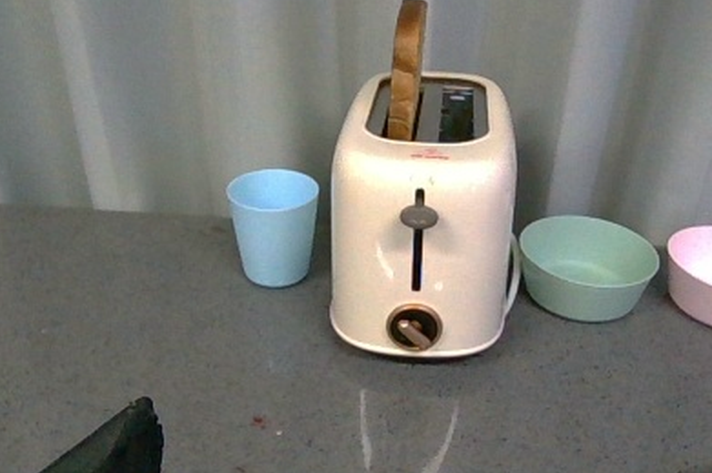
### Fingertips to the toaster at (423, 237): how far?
I estimate 15.3 inches.

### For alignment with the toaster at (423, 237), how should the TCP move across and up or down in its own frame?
Move 0.5 inches to the right and 6.0 inches down.

